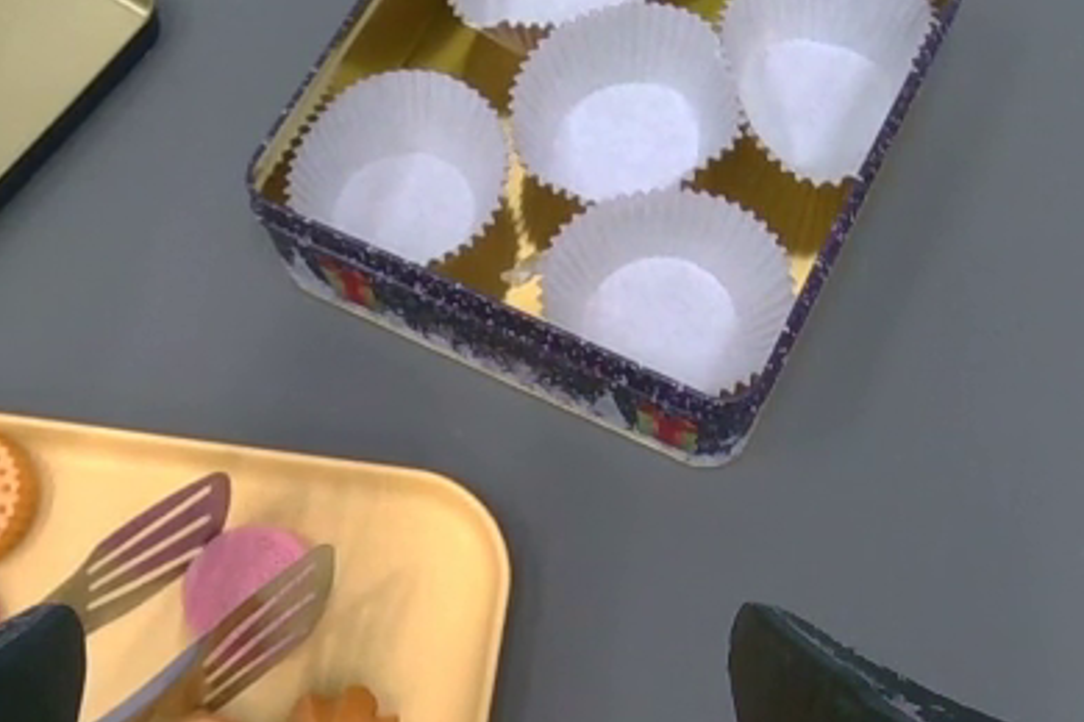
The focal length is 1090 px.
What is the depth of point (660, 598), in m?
0.330
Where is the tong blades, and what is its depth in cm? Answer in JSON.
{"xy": [271, 628], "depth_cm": 32.7}
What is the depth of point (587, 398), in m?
0.337
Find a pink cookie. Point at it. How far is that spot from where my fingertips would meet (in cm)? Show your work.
Where the fingertips would meet: pixel (402, 629), depth ≈ 14.9 cm
Pink cookie: pixel (243, 573), depth ≈ 34.4 cm
Forward = object depth − fingertip depth = 34.4 − 14.9 = 19.5 cm
Right of the fingertips ≈ -5.5 cm
Down from the fingertips ≈ 0.9 cm
Distance = √(forward² + right² + down²) = √(19.5² + (-5.5)² + 0.9²) = 20.3 cm
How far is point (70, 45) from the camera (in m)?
0.426
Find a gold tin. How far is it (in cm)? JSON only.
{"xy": [490, 317], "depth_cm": 32.1}
